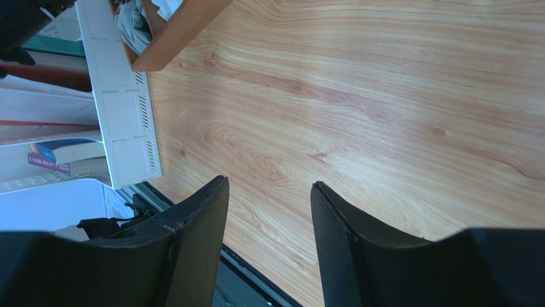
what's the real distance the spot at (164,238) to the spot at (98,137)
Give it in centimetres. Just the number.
52.0
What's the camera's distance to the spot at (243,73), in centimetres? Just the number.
33.2
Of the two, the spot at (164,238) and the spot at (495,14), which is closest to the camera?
spot at (164,238)
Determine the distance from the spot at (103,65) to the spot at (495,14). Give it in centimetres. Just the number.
48.4
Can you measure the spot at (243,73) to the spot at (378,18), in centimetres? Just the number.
16.4
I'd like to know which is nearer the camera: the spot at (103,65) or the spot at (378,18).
spot at (378,18)
